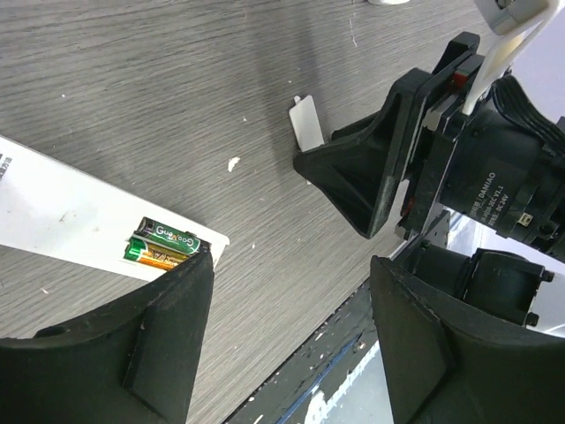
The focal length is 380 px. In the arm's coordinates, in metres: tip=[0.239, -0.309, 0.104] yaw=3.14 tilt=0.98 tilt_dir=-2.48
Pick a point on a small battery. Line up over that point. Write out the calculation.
Small battery: at (146, 253)
Going straight down, the gripper lands at: (185, 219)
Offset right in the picture ≈ -0.022 m
Offset up in the picture ≈ -0.012 m
Picture right, in the arm's axes = (cos(yaw), sin(yaw)) = (cos(3.14), sin(3.14)) = (-1.000, 0.002)
Picture up, in the arm's axes = (-sin(yaw), cos(yaw)) = (-0.002, -1.000)
Move = offset right × picture right + offset up × picture up = -0.022 × (-1.000, 0.002) + (-0.012) × (-0.002, -1.000) = (0.022, 0.012) m
Goal = tip + move = (0.239, -0.309) + (0.022, 0.012) = (0.261, -0.297) m
Distance to move = √(0.022² + 0.012²) = 0.025 m
Lined up already (within 0.02 m)? 0.025 ≥ 0.02, so no
